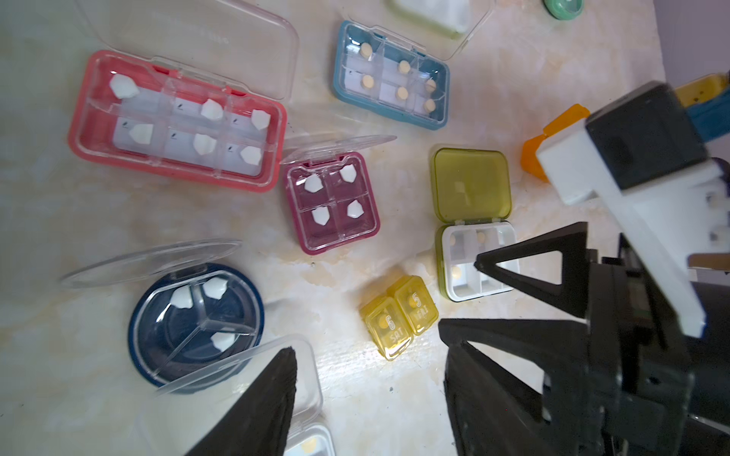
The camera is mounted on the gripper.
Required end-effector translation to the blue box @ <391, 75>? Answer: Roughly 0.9 in right, 3.7 in up and 8.3 in forward.
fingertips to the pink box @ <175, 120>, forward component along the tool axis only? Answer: I'd say 4.7 in.
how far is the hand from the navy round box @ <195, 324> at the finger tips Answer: About 5.0 in straight-line.
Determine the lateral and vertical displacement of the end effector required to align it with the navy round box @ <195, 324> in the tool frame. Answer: The in-plane displacement from the gripper axis to the navy round box @ <195, 324> amounts to 4.3 in left and 1.6 in down.
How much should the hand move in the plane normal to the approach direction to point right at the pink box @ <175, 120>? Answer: 5.0 in left and 2.7 in up in the gripper's own frame.
